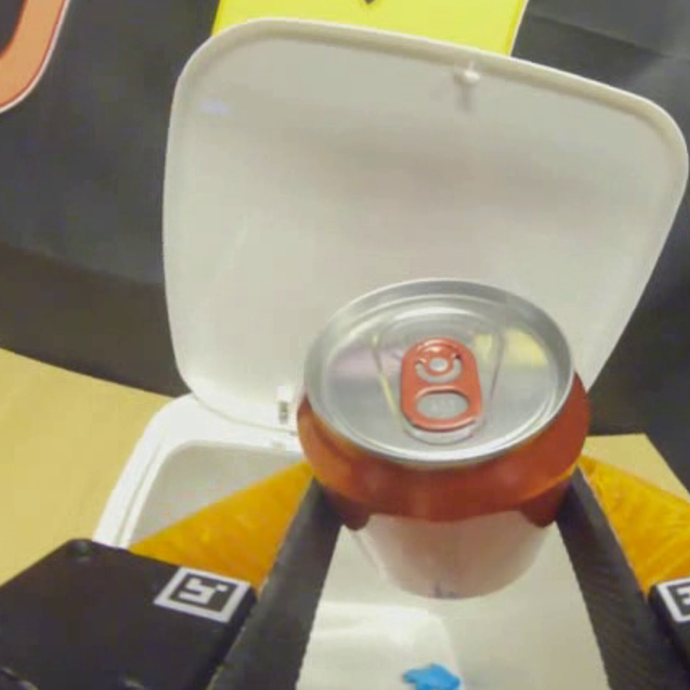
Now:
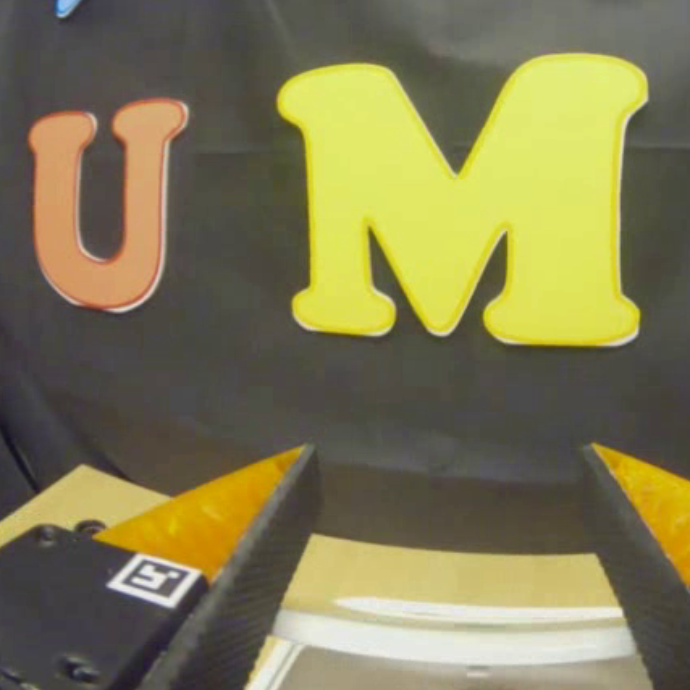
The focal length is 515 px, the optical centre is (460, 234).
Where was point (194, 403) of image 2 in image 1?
[42, 224]
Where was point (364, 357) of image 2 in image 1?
hidden
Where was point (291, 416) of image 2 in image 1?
[141, 240]
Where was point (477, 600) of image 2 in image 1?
hidden
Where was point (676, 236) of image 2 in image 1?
hidden
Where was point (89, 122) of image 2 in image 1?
out of view
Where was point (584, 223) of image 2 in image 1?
hidden
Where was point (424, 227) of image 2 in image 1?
hidden
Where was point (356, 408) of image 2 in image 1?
hidden
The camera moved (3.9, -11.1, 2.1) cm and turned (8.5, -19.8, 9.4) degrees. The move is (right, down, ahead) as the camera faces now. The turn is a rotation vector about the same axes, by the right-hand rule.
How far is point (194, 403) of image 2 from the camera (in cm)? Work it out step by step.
Same point in image 1: (42, 224)
Lens distortion: too large to triangulate
Depth ≈ 54.6 cm
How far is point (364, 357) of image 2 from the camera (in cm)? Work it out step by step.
Same point in image 1: hidden, so can't triangulate
Depth ≈ 51.3 cm
